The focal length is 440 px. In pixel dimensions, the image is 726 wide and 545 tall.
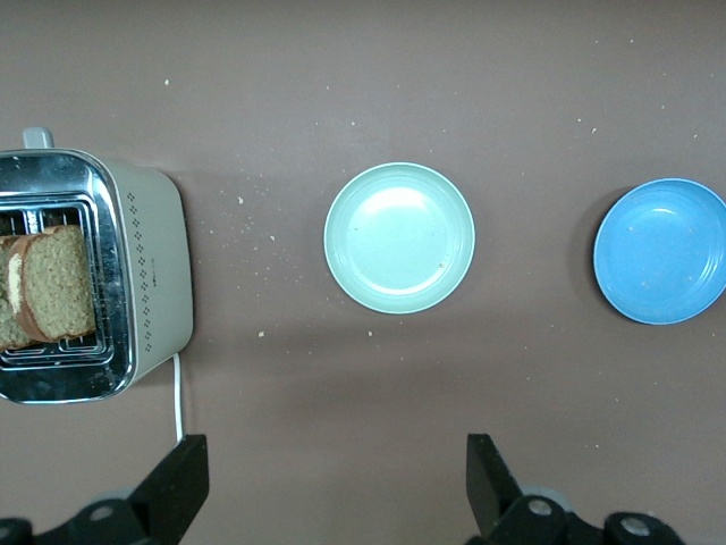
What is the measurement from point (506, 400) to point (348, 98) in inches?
18.80

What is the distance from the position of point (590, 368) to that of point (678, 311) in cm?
14.1

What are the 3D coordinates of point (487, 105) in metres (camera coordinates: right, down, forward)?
(0.162, -0.231, 0.587)

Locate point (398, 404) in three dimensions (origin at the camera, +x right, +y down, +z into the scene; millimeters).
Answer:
(46, 184, 635)

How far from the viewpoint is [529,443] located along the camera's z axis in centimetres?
64.7

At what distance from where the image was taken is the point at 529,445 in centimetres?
64.8

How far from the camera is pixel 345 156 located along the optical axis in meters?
0.591

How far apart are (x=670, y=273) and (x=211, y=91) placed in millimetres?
677

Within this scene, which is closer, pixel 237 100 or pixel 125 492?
pixel 237 100

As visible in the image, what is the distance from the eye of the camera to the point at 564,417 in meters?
0.643

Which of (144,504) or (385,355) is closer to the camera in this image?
(144,504)

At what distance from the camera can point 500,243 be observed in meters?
0.610

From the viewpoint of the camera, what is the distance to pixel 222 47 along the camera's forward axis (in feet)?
1.870

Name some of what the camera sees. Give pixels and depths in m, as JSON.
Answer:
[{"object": "pale green plate", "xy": [399, 237], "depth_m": 0.600}, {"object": "blue plate", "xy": [661, 251], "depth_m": 0.609}, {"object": "toaster", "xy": [153, 273], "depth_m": 0.480}]

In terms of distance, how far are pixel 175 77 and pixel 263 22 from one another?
0.449 feet

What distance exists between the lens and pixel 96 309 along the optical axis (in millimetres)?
427

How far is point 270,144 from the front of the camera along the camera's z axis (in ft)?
1.925
